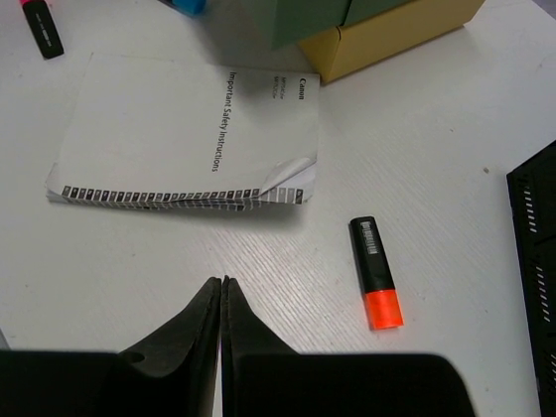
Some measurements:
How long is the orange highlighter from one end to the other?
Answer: ~10.4 cm.
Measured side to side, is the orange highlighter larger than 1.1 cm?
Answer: Yes.
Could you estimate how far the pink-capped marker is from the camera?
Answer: ~43.8 cm.
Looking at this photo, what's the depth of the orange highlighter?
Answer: ~34.5 cm.
